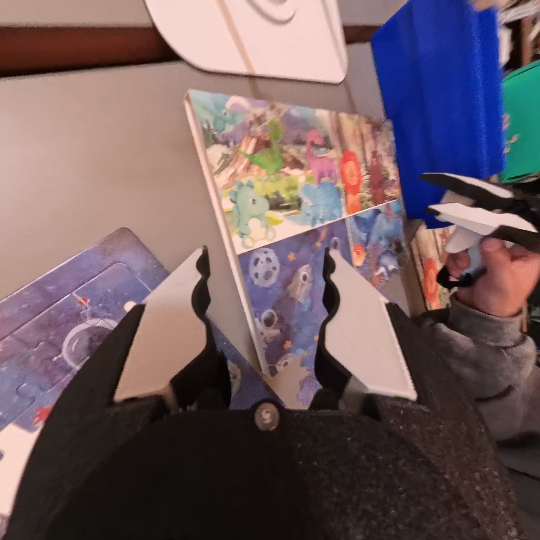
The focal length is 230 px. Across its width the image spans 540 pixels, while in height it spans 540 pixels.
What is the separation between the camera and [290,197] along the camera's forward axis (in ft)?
0.682

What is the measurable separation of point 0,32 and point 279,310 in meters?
0.219

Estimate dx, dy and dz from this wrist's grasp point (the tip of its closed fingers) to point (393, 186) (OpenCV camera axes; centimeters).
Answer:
(18.6, -11.2, 18.9)

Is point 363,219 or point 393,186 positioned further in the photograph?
point 393,186

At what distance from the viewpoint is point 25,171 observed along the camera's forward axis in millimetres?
107

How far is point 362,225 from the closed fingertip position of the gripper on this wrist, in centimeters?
18.2

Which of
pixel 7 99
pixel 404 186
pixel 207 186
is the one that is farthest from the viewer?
pixel 404 186

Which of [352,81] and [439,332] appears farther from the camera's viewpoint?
[439,332]

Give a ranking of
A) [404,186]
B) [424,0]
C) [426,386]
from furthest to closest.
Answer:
[404,186]
[424,0]
[426,386]

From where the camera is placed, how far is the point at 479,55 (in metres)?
0.372

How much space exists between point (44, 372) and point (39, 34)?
165 millimetres

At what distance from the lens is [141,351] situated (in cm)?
7.0

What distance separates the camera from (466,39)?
24.4cm

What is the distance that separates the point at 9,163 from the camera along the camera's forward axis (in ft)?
0.340

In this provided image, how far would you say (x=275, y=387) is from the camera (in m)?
0.208

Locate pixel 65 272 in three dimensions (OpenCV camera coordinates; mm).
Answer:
(-105, 1, 116)

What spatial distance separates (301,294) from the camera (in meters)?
0.222

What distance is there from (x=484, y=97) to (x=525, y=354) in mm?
421

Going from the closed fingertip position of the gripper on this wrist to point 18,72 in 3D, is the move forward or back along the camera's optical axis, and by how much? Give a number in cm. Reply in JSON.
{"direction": "back", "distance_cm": 4.5}

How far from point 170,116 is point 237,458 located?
0.594 ft

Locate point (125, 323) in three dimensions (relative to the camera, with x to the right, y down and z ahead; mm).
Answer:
(-51, 19, 81)

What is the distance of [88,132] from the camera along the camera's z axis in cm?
12.2

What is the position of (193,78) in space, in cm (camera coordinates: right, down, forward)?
(-5.3, -13.3, 15.7)

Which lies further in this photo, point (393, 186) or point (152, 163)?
point (393, 186)

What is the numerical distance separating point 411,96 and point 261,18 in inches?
9.03

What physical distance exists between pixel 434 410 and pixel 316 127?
0.250m

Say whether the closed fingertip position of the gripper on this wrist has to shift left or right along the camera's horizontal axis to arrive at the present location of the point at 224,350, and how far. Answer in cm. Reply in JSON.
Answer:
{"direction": "left", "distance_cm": 3.5}
